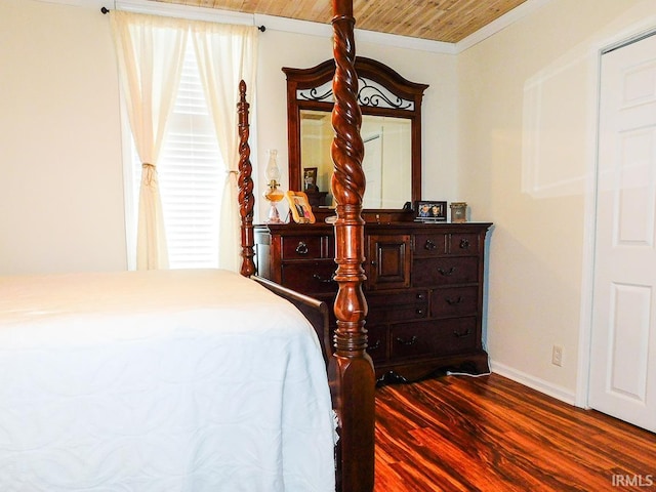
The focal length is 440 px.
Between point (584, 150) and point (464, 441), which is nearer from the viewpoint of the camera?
point (464, 441)

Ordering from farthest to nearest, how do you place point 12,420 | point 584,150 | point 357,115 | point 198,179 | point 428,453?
point 198,179
point 584,150
point 428,453
point 357,115
point 12,420

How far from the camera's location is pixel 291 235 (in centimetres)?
278

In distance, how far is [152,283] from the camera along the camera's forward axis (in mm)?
1929

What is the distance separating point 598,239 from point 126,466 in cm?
265

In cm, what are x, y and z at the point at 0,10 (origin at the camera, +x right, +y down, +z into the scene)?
(-204, -147, 275)

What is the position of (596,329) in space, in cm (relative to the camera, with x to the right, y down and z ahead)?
(160, 50, 264)

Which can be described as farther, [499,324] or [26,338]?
[499,324]

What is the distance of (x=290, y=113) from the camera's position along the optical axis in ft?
10.9

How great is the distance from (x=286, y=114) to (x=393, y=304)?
5.32 feet

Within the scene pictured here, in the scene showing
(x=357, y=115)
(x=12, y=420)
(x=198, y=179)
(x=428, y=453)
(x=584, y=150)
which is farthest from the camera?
(x=198, y=179)

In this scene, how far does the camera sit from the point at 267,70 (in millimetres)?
3277

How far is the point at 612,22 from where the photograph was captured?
2496 mm

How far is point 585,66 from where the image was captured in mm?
2652

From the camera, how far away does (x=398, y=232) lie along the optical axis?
10.0 ft

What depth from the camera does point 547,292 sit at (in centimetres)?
295

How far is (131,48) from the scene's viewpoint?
9.64 feet

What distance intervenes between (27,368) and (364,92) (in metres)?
3.06

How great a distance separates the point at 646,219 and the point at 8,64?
12.7 feet

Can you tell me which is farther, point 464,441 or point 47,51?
point 47,51

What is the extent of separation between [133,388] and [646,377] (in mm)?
2536

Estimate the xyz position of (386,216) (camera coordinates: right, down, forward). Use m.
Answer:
(0.48, -0.24, 3.58)

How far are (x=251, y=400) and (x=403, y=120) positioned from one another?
297 centimetres
